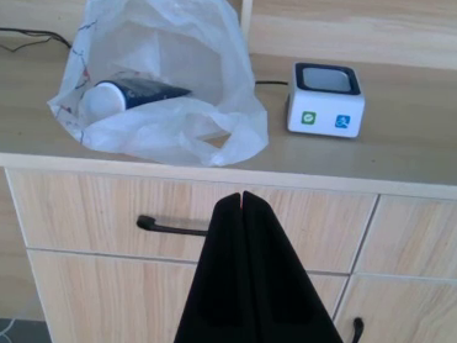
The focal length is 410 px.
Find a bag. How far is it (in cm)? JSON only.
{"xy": [159, 36], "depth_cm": 65.0}
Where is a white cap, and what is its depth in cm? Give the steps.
Location: (102, 104)
Edge pixels: (79, 109), (120, 93)
Size in pixels = sqrt((120 - 79)^2 + (109 - 93)^2) = 44 px
Actual size: about 5.5 cm
Depth = focal length * actual size / size in pixels = 410 * 5.5 / 44 = 51.2 cm
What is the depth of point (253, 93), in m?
0.505
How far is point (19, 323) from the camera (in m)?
1.396
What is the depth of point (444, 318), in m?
0.615
